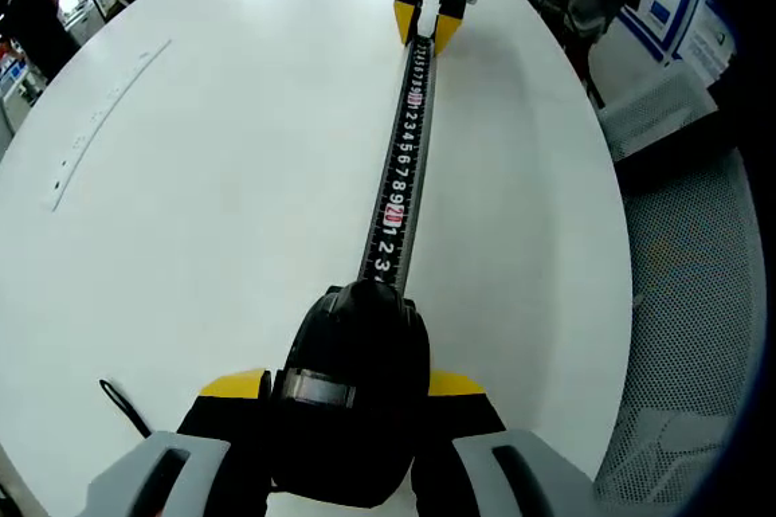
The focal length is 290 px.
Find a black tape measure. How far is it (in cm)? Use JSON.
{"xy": [387, 251], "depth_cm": 16.2}
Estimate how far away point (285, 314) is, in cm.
15.8
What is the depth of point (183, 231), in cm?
17.9
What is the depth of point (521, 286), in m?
0.157
